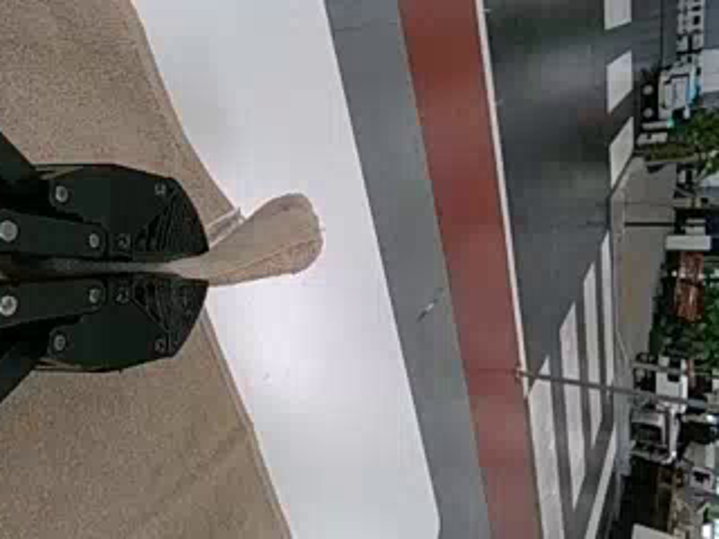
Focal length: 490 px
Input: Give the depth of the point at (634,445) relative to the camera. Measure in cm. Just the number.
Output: 749
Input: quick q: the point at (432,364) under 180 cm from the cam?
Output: no
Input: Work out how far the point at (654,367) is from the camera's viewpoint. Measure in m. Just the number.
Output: 6.67
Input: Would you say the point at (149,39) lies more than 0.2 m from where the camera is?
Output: yes
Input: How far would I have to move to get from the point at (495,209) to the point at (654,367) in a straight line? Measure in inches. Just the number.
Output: 202
